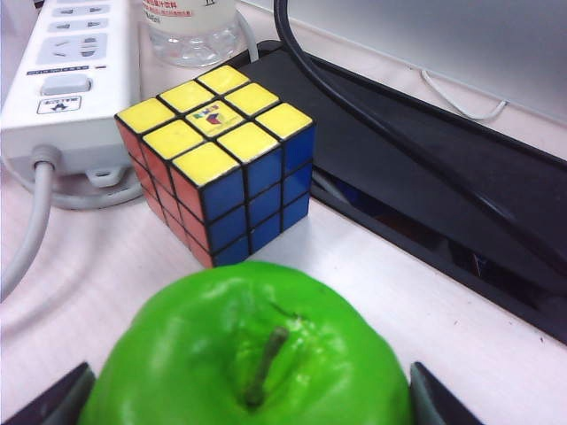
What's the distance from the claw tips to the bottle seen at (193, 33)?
It measures 24.0 cm.
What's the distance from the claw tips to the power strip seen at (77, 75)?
It measures 17.5 cm.
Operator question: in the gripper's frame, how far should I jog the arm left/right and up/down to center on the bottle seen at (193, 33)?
To center the bottle seen at (193, 33) on the tool axis, the gripper moves 5.9 cm to the left and 4.2 cm up.
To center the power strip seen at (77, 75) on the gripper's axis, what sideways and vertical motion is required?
Move 9.8 cm to the left and 3.4 cm up.
